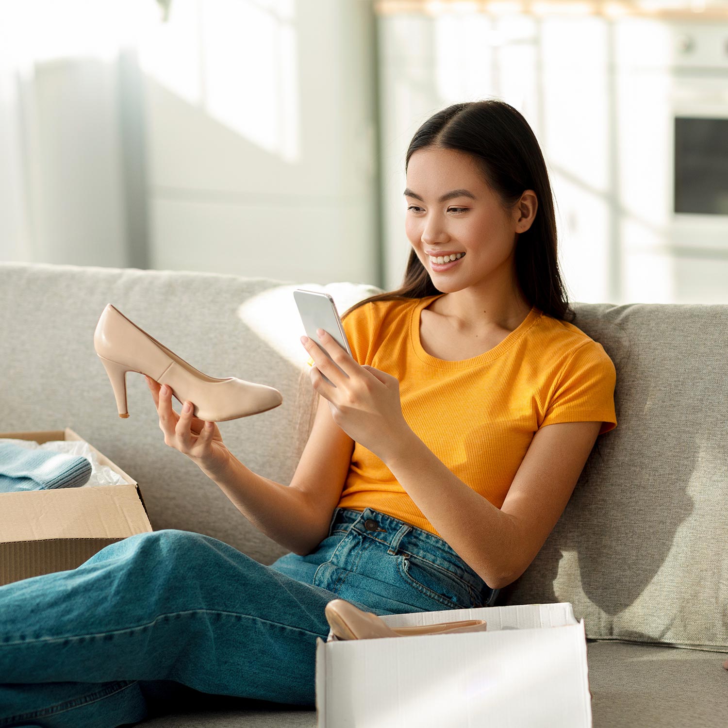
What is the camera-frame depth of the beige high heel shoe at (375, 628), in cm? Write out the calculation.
Edge pixels: (326, 607), (485, 631)
Actual size across the line of sight ≈ 17.7 cm
Apparent size = √((485 - 326)² + (631 - 607)²) = 161 px
Focal length ≈ 2360 px
Depth = focal length × actual size / apparent size = 2360 × 17.7 / 161 = 259.5 cm
